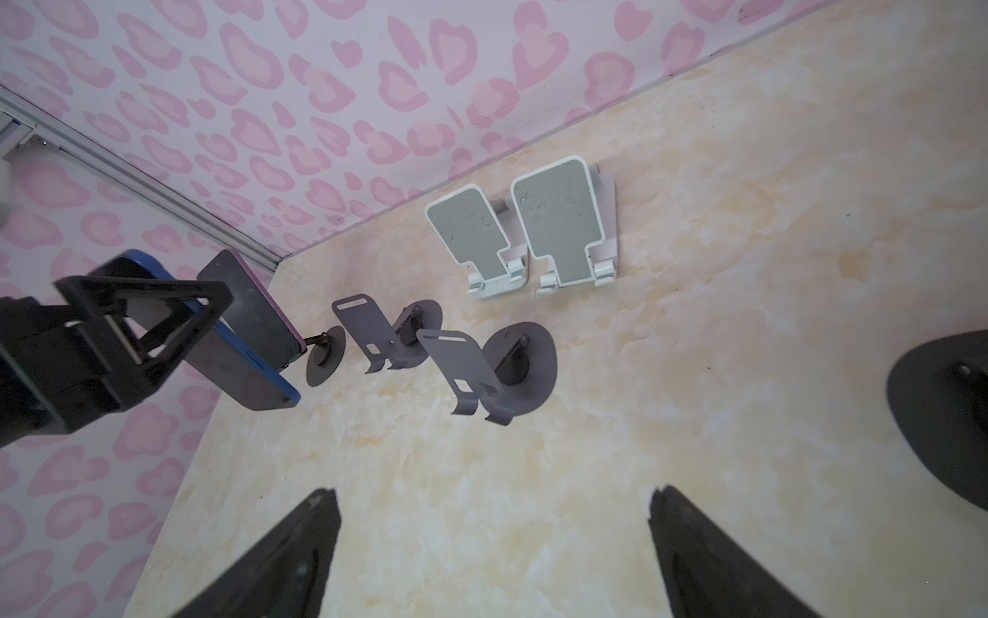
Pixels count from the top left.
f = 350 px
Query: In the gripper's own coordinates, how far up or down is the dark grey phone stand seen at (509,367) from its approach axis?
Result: down 97 mm
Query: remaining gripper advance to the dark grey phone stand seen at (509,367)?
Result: 196 mm
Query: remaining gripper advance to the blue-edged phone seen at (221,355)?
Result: 159 mm
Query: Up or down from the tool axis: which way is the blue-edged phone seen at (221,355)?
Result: down
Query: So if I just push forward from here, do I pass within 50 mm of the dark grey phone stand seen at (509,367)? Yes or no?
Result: no
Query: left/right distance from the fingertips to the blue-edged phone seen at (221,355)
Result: left 200 mm
